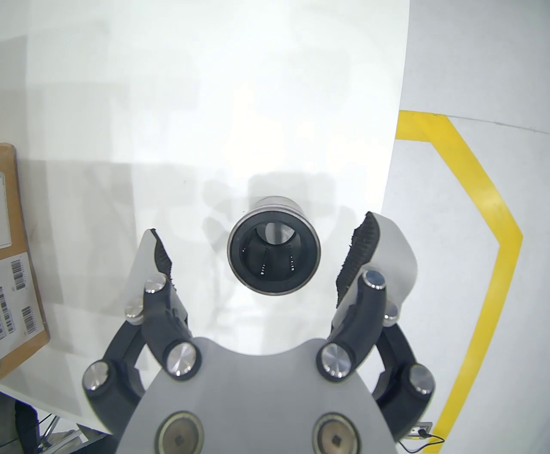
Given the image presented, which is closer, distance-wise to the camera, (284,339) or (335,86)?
(335,86)

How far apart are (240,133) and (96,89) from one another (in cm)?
13.4

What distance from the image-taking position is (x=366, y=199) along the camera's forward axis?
15.9cm

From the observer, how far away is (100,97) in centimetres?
16.7

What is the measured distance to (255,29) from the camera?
0.143m

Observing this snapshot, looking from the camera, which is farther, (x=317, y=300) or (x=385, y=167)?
(x=317, y=300)

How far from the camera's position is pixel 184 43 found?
0.495ft

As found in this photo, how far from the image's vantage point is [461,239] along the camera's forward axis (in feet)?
2.343

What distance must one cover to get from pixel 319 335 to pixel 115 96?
28.2 centimetres

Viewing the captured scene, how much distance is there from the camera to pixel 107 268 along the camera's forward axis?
0.202 metres

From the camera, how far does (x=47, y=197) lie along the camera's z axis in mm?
194

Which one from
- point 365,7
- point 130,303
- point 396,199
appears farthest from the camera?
point 396,199

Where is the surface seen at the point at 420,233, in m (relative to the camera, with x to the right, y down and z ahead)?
(0.577, 0.053, 0.730)

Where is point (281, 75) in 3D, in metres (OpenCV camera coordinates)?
(0.011, -0.107, 0.148)

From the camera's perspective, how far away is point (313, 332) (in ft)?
0.630

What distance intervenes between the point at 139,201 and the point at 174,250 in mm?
55

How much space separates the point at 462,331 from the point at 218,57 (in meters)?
1.217
